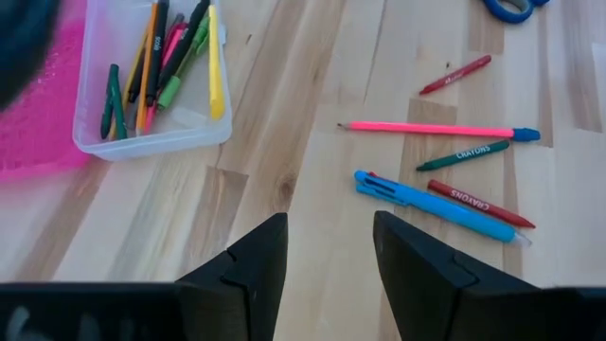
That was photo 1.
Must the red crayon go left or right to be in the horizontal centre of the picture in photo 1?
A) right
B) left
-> B) left
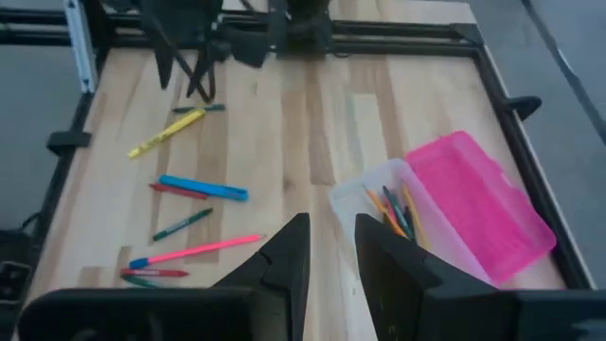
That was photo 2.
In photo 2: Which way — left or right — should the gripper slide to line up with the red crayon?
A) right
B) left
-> B) left
